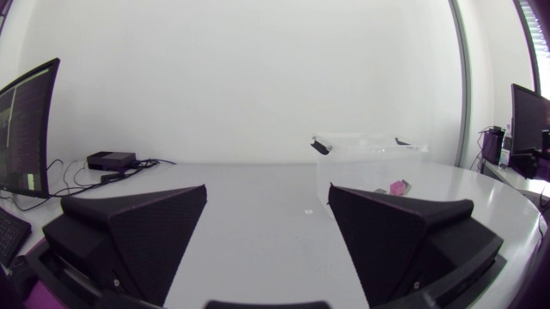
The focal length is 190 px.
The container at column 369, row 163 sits 37.3 centimetres from the camera.
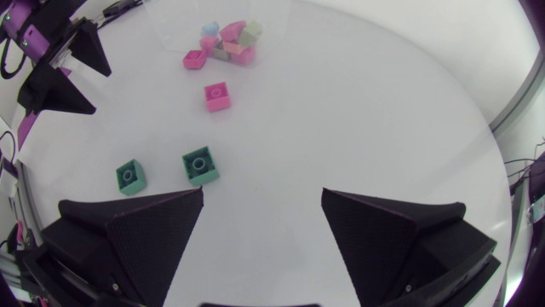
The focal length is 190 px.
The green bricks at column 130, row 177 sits 18.3 centimetres from the camera.
